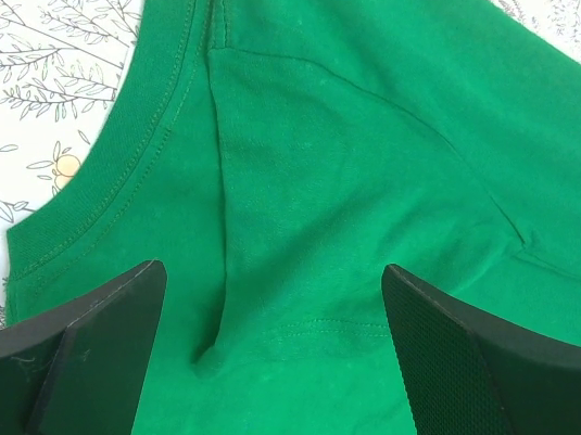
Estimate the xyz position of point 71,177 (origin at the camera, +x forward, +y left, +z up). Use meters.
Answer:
(0.181, 0.095, 0.017)

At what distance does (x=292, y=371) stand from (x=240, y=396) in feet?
0.10

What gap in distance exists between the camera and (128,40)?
179 mm

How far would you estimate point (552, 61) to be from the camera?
237mm

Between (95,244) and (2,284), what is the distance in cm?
4.2

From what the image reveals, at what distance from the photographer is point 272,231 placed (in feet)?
0.69

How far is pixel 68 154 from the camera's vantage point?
179mm

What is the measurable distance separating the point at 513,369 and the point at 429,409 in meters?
0.04

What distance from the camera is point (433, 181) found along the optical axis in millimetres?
232

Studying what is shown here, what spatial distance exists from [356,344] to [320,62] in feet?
0.49

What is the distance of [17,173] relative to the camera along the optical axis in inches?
6.85

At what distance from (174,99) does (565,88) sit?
8.44 inches

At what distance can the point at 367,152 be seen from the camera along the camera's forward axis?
21.9 centimetres

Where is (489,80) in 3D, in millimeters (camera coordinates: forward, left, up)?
(230, -106, 73)

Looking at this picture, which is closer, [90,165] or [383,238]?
[90,165]

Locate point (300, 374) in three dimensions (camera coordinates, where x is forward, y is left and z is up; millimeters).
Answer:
(232, -5, -86)

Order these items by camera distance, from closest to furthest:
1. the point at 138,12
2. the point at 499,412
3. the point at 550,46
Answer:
the point at 499,412 < the point at 138,12 < the point at 550,46

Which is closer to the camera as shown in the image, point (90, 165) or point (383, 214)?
point (90, 165)

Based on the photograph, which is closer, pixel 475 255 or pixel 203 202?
pixel 203 202

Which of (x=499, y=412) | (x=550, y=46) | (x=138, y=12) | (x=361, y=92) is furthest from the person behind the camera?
(x=550, y=46)

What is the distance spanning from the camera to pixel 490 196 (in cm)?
24.4

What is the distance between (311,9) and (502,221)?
0.16 meters

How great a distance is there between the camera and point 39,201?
178 millimetres
